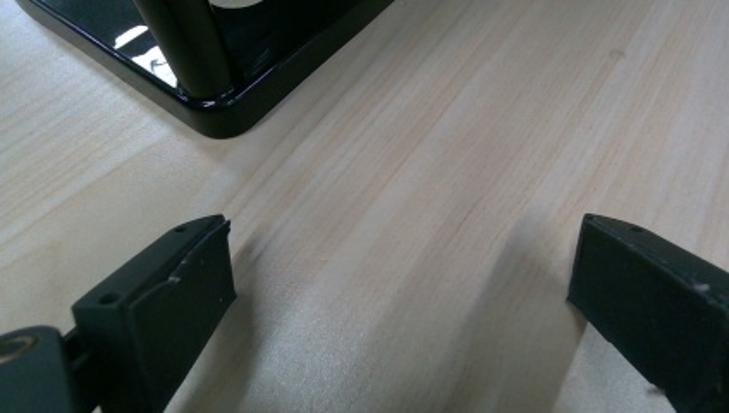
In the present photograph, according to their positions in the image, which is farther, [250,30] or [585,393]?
[250,30]

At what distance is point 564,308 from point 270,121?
10.4cm

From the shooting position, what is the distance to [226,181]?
0.372 feet

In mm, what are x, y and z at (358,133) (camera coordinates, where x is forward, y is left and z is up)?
(122, 2, 24)

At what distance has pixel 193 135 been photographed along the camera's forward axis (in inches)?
4.76

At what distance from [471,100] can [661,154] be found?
6.3cm

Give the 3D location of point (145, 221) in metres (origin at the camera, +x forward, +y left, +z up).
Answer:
(0.107, 0.063, -0.004)

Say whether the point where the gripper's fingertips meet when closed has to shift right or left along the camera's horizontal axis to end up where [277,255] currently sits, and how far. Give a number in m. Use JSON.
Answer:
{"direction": "left", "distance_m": 0.034}

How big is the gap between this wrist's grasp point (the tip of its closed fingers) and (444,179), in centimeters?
2.2

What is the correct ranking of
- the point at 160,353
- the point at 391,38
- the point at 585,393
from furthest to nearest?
the point at 391,38 → the point at 585,393 → the point at 160,353

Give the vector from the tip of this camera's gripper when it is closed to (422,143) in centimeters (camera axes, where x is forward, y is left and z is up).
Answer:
(0.7, -0.9, 2.8)

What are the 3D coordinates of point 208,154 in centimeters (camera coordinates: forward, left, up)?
(11.8, 4.9, 1.7)

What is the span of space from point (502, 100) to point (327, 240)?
0.257ft

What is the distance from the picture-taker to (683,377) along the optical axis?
2.43 inches

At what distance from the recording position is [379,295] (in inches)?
3.88

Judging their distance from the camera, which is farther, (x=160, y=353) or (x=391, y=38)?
(x=391, y=38)

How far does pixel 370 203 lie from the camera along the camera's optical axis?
0.363 feet

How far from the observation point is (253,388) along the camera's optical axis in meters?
0.09

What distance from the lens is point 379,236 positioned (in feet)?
0.35

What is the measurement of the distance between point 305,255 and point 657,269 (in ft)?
0.26

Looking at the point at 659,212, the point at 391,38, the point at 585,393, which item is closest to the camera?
the point at 585,393

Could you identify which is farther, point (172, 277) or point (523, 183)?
point (523, 183)

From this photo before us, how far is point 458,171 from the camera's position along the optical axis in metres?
0.12

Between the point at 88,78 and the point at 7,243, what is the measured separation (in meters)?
0.06

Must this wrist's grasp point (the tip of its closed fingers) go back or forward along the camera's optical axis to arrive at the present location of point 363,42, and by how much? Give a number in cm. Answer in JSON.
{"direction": "forward", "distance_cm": 2.8}

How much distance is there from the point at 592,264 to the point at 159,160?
122 mm

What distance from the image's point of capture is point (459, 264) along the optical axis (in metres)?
0.10
